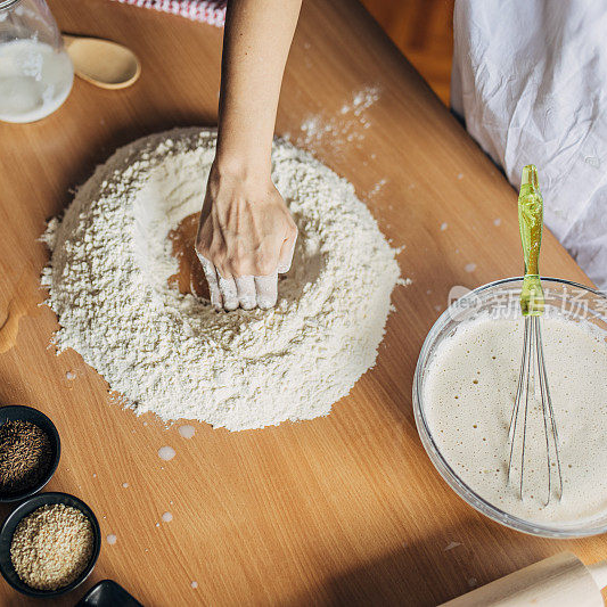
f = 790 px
- the black ceramic bowl at 9,538 broader than 0.059 m
(yes/no)
- Yes.
- Width of the sesame seed in bowl at 48,544 please. (in m)
- 0.092 m.
- I'm curious how long the metal whisk is. (in m)
- 0.299 m.
